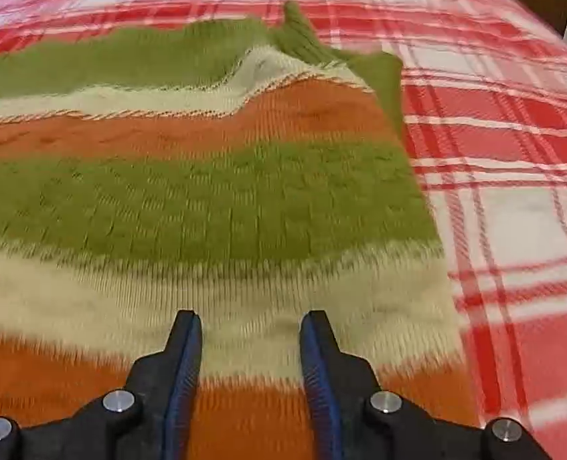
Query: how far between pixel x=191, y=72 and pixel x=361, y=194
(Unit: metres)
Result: Roughly 0.132 m in a straight line.
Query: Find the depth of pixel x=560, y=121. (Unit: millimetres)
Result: 232 mm, roughly.
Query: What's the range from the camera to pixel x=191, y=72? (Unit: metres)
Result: Roughly 0.213 m from the viewpoint.
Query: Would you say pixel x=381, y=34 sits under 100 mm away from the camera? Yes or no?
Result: no
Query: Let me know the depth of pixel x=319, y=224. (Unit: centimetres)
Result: 12.9 cm.
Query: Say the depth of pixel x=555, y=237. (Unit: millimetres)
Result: Pixel x=555, y=237 sits about 152 mm away.
